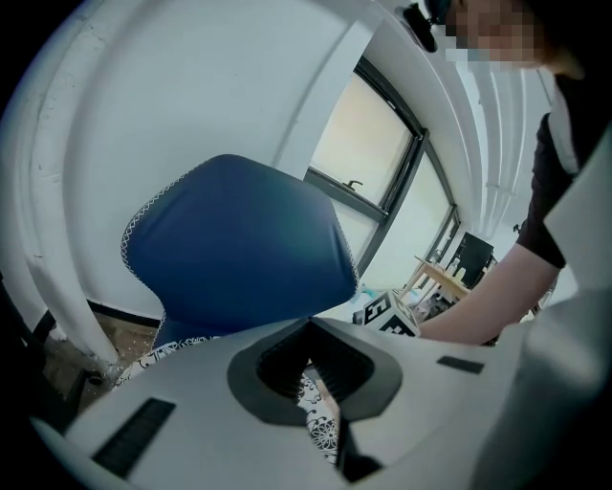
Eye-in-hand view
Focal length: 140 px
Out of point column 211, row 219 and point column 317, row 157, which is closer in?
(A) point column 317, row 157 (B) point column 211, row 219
(B) point column 211, row 219
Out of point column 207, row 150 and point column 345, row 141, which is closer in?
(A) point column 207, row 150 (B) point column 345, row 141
(A) point column 207, row 150
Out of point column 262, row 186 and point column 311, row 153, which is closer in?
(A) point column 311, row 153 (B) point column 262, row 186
(B) point column 262, row 186
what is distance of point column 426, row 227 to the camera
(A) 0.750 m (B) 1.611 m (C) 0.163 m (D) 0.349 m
(B) 1.611 m
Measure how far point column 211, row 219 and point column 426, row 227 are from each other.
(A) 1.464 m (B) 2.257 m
(B) 2.257 m
